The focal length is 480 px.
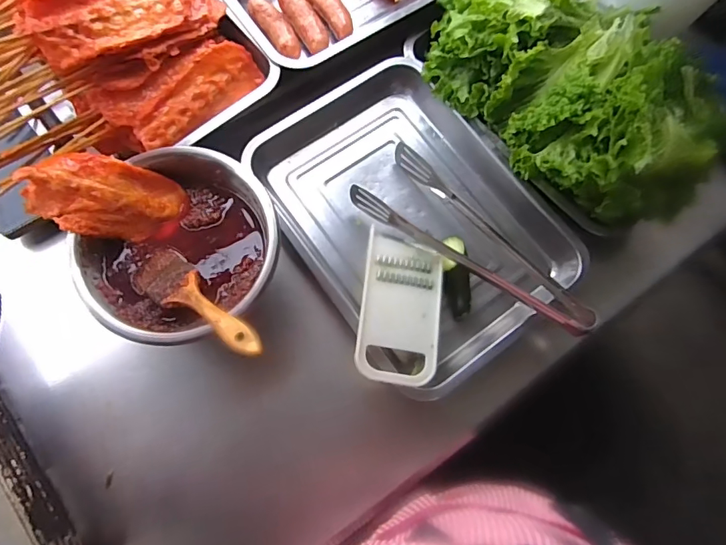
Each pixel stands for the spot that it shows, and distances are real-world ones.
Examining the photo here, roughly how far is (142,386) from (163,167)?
234 millimetres

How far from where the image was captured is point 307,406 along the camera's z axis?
53.8cm

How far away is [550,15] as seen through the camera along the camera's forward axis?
53.3cm

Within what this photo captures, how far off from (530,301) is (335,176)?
0.266 metres

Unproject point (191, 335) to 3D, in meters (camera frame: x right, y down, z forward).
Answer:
(-0.161, 0.059, 0.444)

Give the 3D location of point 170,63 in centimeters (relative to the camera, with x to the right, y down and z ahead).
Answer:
(-20.9, -22.6, 51.5)

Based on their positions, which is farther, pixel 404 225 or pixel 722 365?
pixel 722 365

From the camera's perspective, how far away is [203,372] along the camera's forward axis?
52.0 centimetres

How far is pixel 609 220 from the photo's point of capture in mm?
537

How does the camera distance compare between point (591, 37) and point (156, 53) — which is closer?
point (156, 53)

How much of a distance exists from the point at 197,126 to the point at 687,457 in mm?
1503

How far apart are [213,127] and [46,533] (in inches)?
16.55

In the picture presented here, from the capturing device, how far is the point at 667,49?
51.1cm

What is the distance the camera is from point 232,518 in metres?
0.499

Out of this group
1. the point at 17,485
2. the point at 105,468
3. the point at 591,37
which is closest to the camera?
the point at 17,485

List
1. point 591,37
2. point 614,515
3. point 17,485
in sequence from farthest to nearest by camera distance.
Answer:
point 614,515
point 591,37
point 17,485

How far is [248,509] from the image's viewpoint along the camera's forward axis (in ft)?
1.655

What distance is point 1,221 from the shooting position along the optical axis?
516 mm

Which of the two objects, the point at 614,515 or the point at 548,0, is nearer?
the point at 548,0

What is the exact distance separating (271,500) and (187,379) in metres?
0.157

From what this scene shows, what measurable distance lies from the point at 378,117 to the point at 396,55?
77 millimetres

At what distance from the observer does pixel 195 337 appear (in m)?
0.445

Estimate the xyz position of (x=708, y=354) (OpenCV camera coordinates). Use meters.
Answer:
(1.072, 0.254, 1.530)
